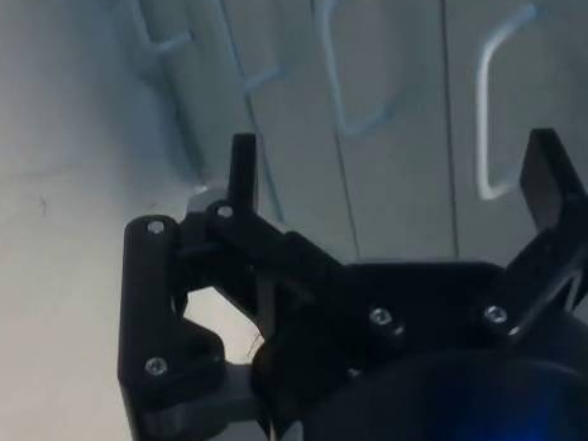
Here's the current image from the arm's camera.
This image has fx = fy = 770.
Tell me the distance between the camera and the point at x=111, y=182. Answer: 52.1 centimetres.
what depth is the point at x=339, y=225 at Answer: 42.6 centimetres.
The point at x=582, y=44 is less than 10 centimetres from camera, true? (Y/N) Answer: N.
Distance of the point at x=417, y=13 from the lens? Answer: 29.5 centimetres.
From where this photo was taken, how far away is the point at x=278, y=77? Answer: 39.8 centimetres.
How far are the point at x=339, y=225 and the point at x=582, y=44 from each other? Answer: 20.2 centimetres.
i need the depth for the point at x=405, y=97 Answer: 32.5 centimetres.
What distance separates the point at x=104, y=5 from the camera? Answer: 47.1 centimetres.
